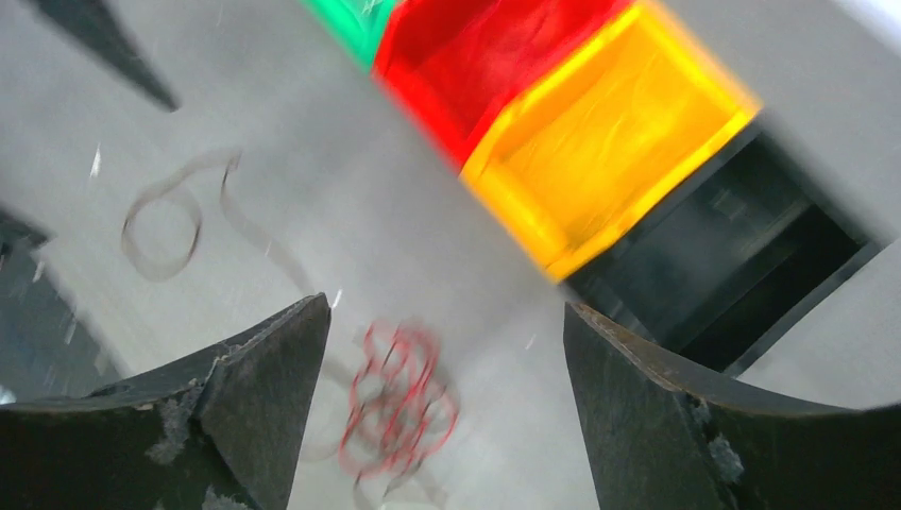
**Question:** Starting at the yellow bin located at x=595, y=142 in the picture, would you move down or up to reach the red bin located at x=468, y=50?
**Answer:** up

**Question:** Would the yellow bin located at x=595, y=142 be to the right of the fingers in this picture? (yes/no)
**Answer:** yes

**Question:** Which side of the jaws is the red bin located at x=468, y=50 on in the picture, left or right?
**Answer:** right

